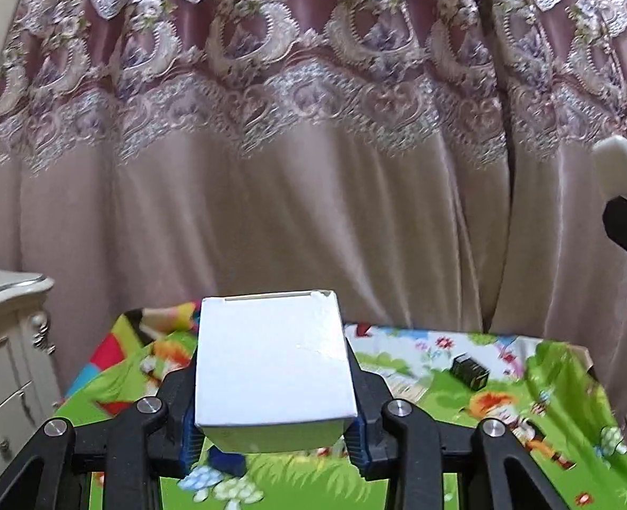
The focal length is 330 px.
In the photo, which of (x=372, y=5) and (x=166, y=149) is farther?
(x=166, y=149)

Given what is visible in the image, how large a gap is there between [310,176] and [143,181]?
0.353 metres

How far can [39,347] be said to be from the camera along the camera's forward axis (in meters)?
0.435

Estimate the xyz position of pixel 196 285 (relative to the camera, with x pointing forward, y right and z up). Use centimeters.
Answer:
(75.3, -28.2, -7.4)

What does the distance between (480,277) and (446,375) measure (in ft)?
0.777

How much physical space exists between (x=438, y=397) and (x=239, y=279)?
0.510 metres

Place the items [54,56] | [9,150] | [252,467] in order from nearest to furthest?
[252,467] → [54,56] → [9,150]

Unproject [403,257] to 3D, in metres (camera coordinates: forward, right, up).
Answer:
(0.695, 0.197, -0.006)

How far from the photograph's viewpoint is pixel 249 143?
2.052 feet

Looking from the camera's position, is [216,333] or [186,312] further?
[186,312]

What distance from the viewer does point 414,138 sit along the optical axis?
60.1cm

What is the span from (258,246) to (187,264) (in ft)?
0.598

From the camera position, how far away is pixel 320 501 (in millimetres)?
300

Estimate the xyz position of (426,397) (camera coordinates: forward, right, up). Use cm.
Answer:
(54.6, 21.7, -26.2)

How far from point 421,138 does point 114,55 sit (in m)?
0.726

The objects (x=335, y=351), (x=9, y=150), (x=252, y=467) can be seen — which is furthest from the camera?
(x=9, y=150)

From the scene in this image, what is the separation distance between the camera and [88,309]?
2.104 feet

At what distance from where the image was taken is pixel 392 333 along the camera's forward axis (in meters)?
0.744

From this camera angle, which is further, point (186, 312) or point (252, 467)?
point (186, 312)

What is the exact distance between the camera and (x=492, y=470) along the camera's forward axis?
5.3 centimetres

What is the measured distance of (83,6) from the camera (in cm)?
48.7

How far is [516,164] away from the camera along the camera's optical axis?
577 millimetres

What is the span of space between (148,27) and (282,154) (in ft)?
1.453
